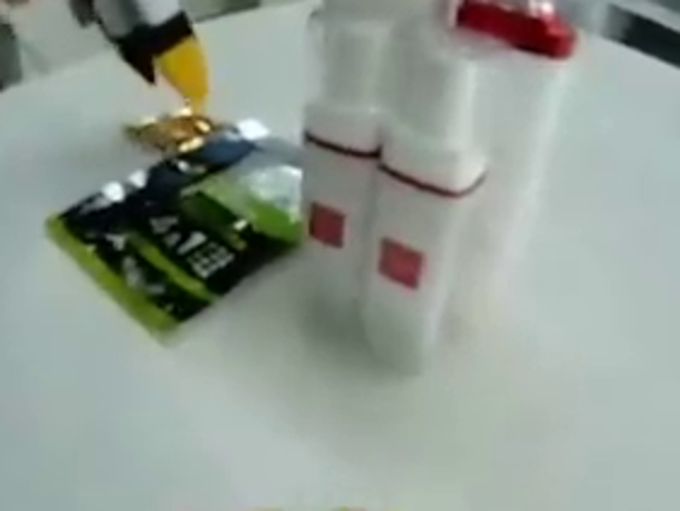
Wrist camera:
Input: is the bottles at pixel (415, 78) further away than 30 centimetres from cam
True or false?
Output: false
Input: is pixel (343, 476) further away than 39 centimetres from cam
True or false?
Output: false
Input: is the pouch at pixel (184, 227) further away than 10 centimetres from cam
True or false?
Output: true
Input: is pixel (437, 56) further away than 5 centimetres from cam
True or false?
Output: true
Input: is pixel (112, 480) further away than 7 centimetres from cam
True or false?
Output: true
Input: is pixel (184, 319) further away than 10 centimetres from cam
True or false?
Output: true
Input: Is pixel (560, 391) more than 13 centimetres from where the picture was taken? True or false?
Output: true
